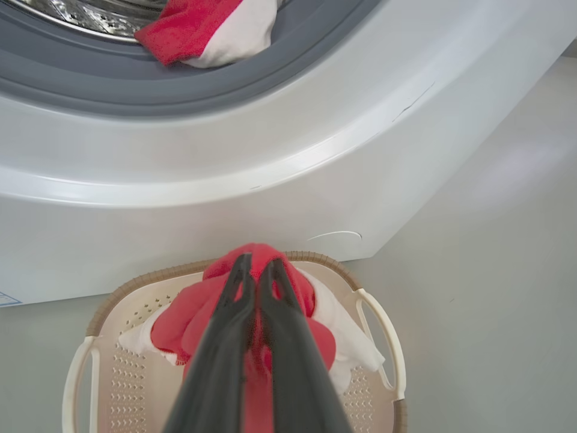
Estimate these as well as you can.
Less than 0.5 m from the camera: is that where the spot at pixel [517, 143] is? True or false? false
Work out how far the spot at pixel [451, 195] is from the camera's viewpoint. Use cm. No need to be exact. roughly 68 cm
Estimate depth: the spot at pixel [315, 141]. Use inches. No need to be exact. roughly 10 in
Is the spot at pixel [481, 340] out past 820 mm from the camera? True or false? false
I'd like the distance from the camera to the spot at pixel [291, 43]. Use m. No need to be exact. roughly 0.19 m
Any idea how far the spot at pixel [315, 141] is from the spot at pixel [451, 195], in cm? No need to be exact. roughly 54 cm
